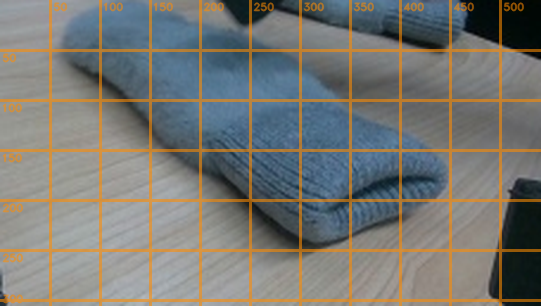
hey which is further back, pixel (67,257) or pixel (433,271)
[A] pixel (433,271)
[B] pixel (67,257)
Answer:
A
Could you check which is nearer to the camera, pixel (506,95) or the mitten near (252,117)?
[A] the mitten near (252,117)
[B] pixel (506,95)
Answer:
A
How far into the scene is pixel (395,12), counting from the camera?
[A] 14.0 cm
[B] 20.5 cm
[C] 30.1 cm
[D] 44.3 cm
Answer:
D
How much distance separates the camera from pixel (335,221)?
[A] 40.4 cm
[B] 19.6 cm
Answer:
B
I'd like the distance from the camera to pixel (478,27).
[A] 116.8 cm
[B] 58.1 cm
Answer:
B
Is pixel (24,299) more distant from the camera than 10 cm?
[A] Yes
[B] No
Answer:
A
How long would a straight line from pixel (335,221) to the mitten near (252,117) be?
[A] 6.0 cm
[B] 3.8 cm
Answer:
A
